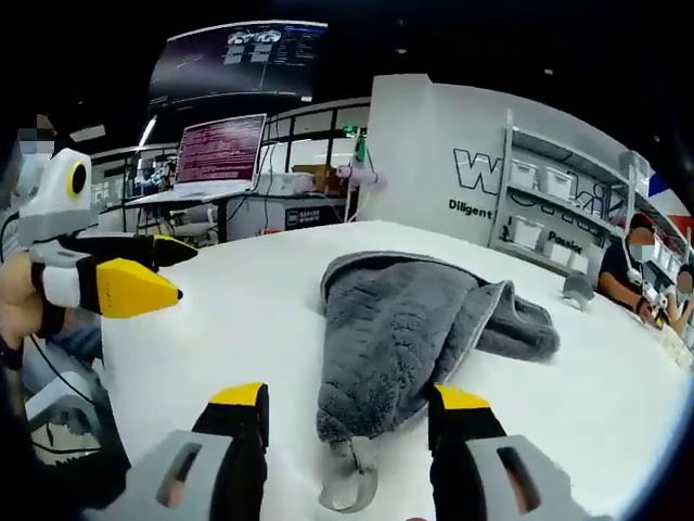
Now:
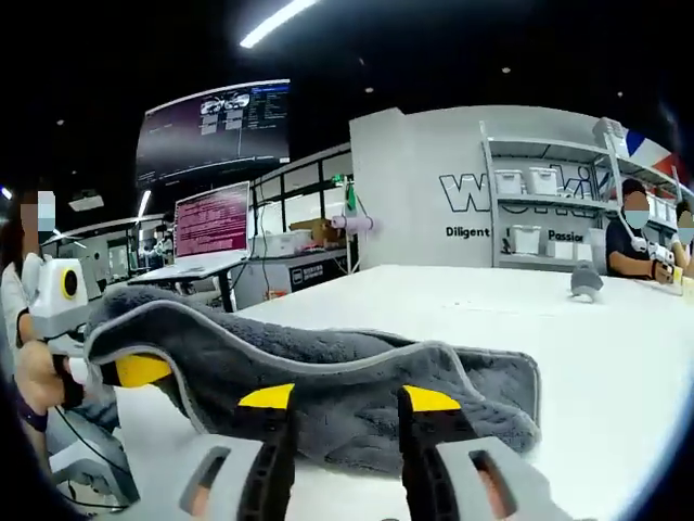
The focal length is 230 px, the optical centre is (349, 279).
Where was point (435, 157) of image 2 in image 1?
[454, 130]
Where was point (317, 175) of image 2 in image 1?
[329, 122]
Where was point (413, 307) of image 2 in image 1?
hidden
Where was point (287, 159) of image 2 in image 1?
[310, 98]
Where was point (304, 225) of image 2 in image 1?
[307, 168]
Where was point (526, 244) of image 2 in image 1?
[525, 237]
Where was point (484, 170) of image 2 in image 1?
[500, 156]
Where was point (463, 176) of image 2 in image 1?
[478, 155]
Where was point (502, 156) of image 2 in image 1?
[522, 148]
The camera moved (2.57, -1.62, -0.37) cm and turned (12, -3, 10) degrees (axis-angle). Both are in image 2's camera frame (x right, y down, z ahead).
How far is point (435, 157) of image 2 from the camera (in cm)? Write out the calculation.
Match in image 1: (454, 130)
Lens distortion: too large to triangulate
Estimated depth ≈ 232.8 cm
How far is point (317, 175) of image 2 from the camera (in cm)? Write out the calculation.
Match in image 1: (329, 122)
Lens distortion: too large to triangulate
Estimated depth ≈ 378.1 cm
